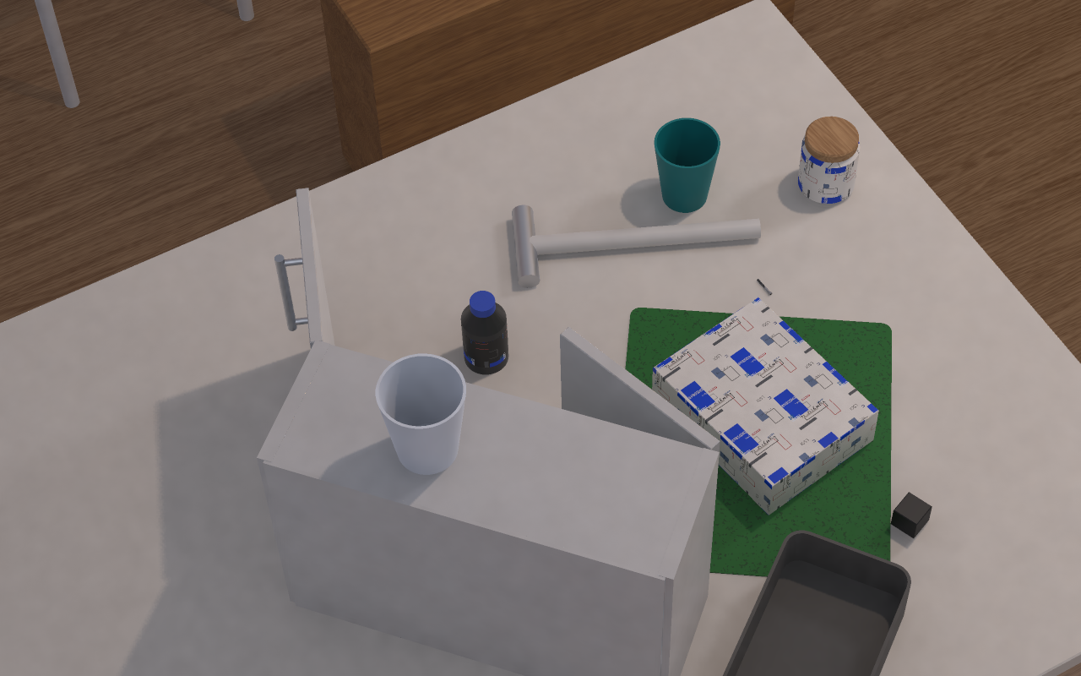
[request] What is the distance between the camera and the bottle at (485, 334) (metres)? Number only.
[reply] 2.60
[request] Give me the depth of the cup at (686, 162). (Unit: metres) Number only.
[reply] 2.81
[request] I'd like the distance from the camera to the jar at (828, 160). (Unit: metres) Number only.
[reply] 2.74
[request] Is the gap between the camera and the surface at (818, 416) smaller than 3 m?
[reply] Yep
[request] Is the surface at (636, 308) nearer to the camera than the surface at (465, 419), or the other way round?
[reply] surface at (465, 419)
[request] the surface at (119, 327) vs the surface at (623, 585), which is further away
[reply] surface at (119, 327)
